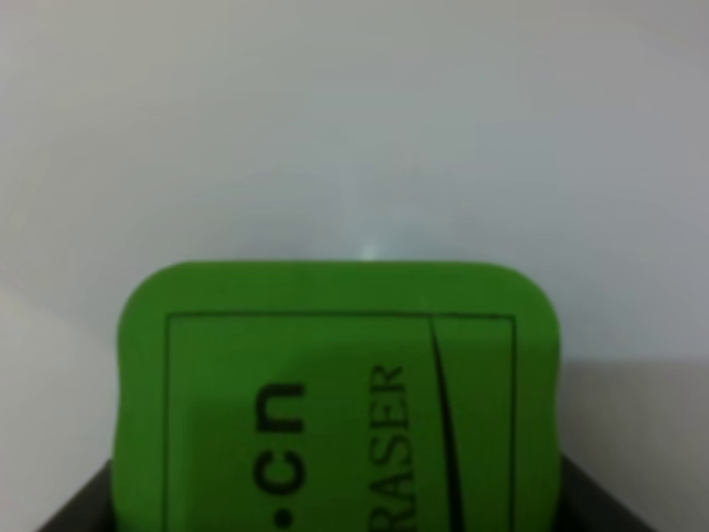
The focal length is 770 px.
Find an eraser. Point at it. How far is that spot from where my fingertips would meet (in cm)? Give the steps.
Where the fingertips would meet: at (331, 500), depth ~ 12.0 cm
Eraser: at (339, 421), depth ~ 9.6 cm
Ahead = object depth - fingertip depth = 9.6 - 12.0 = -2.4 cm
Right of the fingertips ~ 0.1 cm
Down from the fingertips ~ -1.6 cm
Distance = sqrt(ahead**2 + right**2 + down**2) = sqrt((-2.4)**2 + 0.1**2 + (-1.6)**2) = 2.9 cm
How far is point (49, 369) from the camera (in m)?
0.14
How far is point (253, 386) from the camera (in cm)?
9.6
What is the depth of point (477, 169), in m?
0.13
